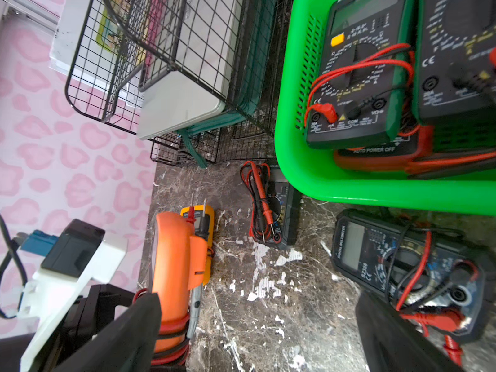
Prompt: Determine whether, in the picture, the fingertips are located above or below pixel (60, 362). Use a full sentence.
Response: In the picture, the fingertips are above pixel (60, 362).

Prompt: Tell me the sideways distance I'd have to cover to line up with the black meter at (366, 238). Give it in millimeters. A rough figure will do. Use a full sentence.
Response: Compared with the fingertips, the black meter at (366, 238) sits off to the side by 103 mm to the right.

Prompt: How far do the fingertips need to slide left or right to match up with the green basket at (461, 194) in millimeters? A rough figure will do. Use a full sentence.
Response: The lateral offset of the green basket at (461, 194) from the gripper fingertips is 115 mm to the right.

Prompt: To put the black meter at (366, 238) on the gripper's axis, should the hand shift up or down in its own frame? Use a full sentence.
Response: To aim directly at the black meter at (366, 238), the end effector must shift, in its own frame, down.

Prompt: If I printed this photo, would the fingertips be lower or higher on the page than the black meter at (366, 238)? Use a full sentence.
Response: In the photo, the fingertips appear lower than the black meter at (366, 238).

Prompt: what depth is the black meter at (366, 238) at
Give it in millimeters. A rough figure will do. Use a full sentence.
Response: The black meter at (366, 238) is at a depth of 200 mm.

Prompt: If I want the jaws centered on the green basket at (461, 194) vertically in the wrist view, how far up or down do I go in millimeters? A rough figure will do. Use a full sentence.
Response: In the wrist camera image, the vertical offset of the green basket at (461, 194) from the gripper's pointing line is 31 mm up.

